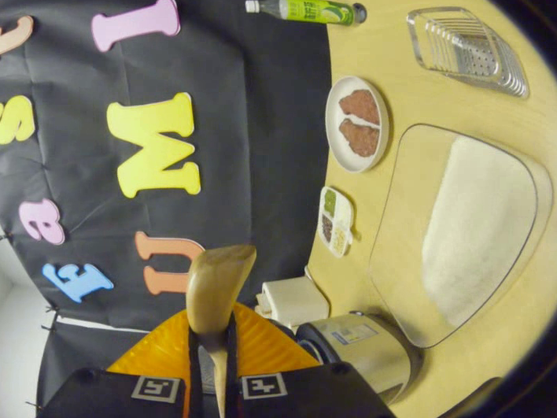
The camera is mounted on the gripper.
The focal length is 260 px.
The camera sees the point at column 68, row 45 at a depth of 41.3 centimetres.
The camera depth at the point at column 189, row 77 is 60.2 centimetres.
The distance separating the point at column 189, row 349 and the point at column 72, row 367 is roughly 133.5 centimetres.
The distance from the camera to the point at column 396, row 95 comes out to 36.7 centimetres.
